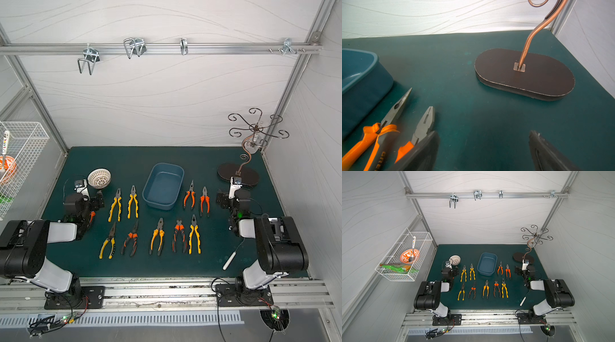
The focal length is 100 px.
how much further does the gripper need to advance to be level with the orange pairs at pixel (424, 122)
Options: 3 cm | 5 cm
=> 5 cm
Looking at the image, is the orange pairs at pixel (424, 122) situated on the gripper's left or right?
Options: right | left
=> left
